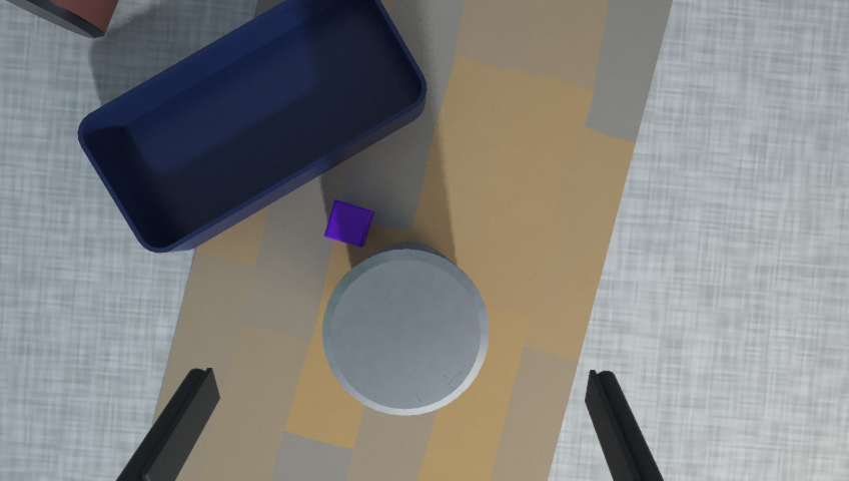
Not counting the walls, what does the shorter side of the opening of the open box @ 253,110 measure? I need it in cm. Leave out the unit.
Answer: 8.3
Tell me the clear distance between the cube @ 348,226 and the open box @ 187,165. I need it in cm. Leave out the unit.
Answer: 2.1
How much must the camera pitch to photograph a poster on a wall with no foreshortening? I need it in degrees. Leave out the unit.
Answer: 88
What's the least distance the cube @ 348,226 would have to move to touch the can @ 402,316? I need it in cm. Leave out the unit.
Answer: 0.8
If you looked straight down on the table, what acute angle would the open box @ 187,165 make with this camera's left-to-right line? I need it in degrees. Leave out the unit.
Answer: 30
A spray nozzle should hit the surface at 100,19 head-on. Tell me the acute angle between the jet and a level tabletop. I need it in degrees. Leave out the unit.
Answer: 8
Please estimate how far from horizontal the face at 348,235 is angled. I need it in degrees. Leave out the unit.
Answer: 1
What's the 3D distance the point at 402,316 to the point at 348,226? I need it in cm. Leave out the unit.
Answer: 11.0
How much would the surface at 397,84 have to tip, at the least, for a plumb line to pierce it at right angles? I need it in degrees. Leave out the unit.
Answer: 0
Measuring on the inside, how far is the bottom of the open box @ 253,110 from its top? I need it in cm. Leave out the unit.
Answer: 2.7
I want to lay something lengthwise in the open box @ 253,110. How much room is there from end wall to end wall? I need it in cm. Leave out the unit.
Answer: 18.1
